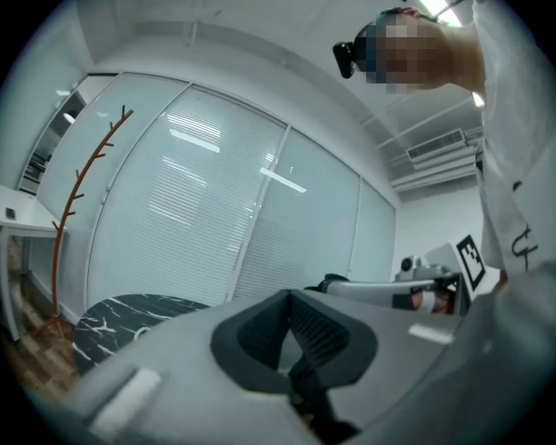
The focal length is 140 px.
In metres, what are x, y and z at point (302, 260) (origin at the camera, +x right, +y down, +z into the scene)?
(0.222, 0.336, 1.181)

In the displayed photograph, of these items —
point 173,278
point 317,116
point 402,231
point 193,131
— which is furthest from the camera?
point 402,231

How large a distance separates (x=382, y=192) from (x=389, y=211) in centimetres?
37.6

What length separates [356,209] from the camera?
155.8 centimetres

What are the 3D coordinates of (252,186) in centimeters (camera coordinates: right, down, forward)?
(-20.8, -28.9, 107.4)

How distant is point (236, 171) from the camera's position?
103.5cm

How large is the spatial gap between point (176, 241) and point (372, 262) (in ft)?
7.053

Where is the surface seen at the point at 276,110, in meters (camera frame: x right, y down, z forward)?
(-0.021, -1.222, 1.252)

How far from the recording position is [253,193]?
1.074 m

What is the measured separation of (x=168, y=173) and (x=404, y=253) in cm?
321.2

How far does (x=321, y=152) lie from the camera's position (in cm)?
143.2

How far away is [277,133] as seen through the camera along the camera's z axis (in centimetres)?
123.3

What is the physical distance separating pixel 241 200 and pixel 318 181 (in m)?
0.814

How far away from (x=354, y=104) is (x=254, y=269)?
274.7 cm

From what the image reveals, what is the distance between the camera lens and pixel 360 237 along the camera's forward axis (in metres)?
1.529

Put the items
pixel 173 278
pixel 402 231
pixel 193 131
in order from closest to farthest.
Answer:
pixel 173 278 < pixel 193 131 < pixel 402 231

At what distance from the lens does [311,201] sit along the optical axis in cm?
128.6

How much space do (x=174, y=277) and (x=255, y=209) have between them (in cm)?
76.2

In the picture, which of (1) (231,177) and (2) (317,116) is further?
(2) (317,116)

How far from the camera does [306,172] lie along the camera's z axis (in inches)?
51.49

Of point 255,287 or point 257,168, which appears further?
point 257,168

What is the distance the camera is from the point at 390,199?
1.964 m

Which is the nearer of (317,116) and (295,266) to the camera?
(295,266)
